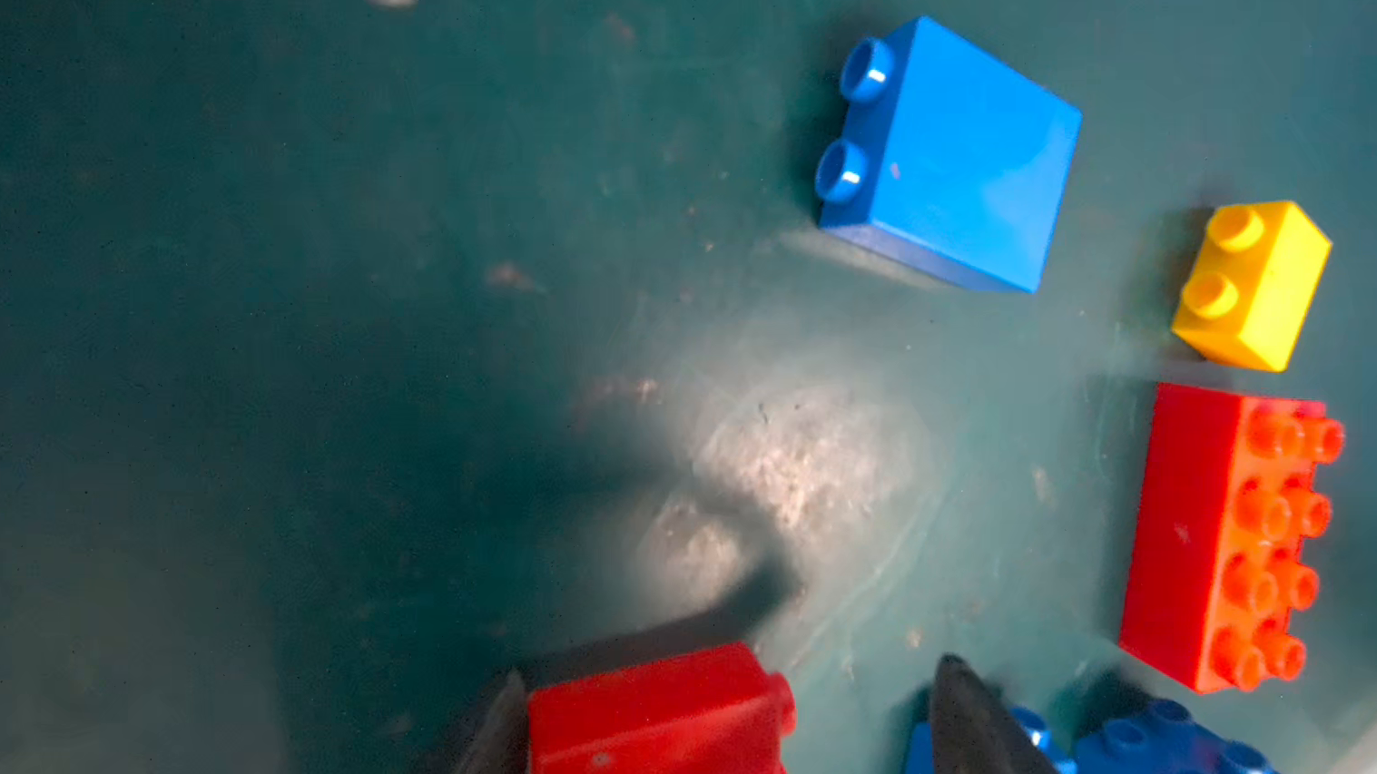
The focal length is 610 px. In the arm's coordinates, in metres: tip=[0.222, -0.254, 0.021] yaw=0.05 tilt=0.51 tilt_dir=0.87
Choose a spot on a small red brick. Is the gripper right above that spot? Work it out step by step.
Small red brick: pixel (658, 735)
Where the gripper would land: (691, 610)
Offset right in the picture ~ -0.010 m
Offset up in the picture ~ -0.006 m
Picture right, in the arm's axes = (cos(yaw), sin(yaw)) = (cos(0.05), sin(0.05)) = (0.999, 0.050)
Picture up, in the arm's axes = (-sin(yaw), cos(yaw)) = (-0.050, 0.999)
Move = offset right * picture right + offset up * picture up = -0.010 * (0.999, 0.050) + (-0.006) * (-0.050, 0.999) = (-0.010, -0.006) m
Goal = tip + move = (0.222, -0.254) + (-0.010, -0.006) = (0.212, -0.260) m
Length of the move = sqrt((-0.010)**2 + (-0.006)**2) = 0.012 m
Lined up (within 0.02 m)? 0.012 < 0.02, so yes
